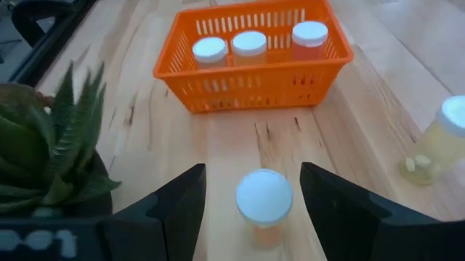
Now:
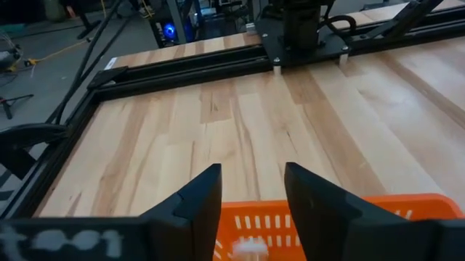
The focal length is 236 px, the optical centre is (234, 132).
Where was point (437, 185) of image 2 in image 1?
[344, 23]
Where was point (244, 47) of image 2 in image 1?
out of view
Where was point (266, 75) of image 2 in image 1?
out of view
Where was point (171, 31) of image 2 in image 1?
out of view
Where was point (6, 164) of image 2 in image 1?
[26, 36]
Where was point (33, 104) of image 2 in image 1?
[24, 49]
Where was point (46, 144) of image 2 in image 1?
[55, 19]
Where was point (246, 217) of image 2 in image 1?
[204, 20]
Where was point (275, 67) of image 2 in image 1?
out of view
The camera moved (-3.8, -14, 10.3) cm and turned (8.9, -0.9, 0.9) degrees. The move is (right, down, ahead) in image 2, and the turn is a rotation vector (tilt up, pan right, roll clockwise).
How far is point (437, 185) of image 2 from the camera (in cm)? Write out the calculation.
Same point in image 1: (344, 23)
Lens distortion: small
Without the rotation = (344, 23) rotated by (-8.9, 0.9, -0.9) degrees = (341, 63)
Shift in y = 63 - 185 = -122 px
Pixels from centre = 63 - 132 = -69 px
Depth = (focal length · move down - pixels from centre · move ahead) / shift = (236 · (-14) - (-69) · 10.3) / (-122) = (-3304 - (-710.7)) / (-122) = -2593.3 / (-122) = 21.3 cm
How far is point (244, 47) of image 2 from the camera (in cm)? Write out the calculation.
Same point in image 1: out of view, so can't triangulate
Depth ≈ 42.7 cm
